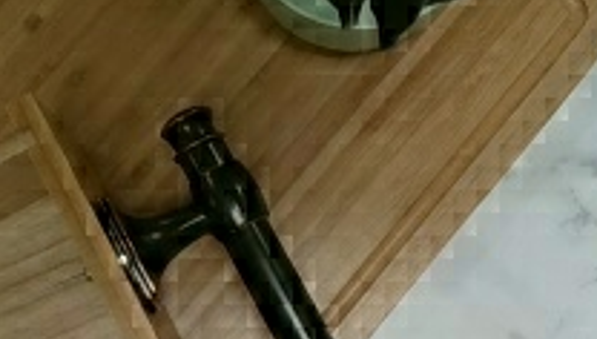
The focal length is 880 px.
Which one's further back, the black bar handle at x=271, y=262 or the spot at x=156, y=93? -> the spot at x=156, y=93
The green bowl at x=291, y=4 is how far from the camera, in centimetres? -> ~40.2 centimetres
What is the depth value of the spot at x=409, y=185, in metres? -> ~0.447 metres
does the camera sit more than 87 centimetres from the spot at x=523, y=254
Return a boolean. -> false
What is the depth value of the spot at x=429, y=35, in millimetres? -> ~460 millimetres
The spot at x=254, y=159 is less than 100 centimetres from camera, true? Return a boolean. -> true
